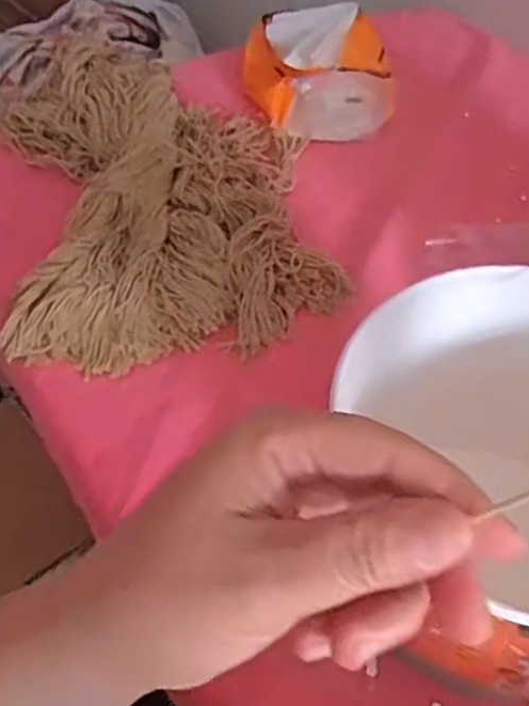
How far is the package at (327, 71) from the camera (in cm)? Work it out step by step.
Edge pixels: (242, 71), (392, 72)
Real span ≈ 13.6 cm
Apparent span = sqrt((392 - 242)^2 + (72 - 71)^2) = 150 px
Focal length ≈ 710 px
Distance = focal length * real span / apparent span = 710 * 13.6 / 150 = 64.4 cm
